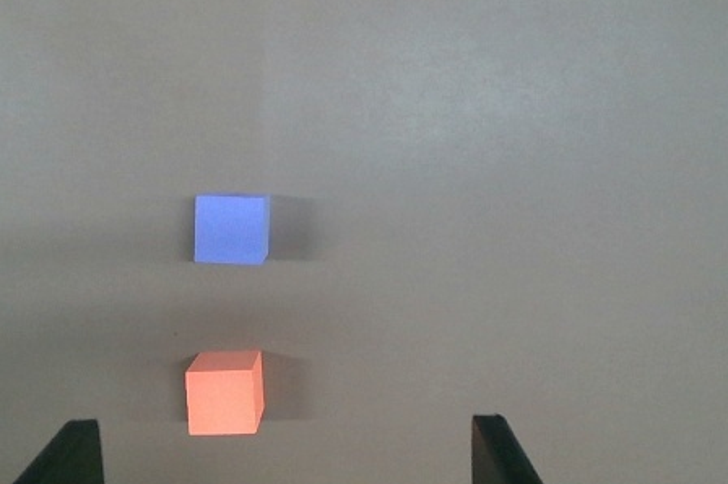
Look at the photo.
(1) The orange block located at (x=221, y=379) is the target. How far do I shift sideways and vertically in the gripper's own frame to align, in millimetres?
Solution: 83 left, 151 down
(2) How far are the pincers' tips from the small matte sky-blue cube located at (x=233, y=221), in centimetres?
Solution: 39.9
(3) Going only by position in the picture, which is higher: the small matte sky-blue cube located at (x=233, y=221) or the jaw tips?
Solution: the small matte sky-blue cube located at (x=233, y=221)
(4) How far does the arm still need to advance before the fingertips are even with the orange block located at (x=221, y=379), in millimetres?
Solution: 393
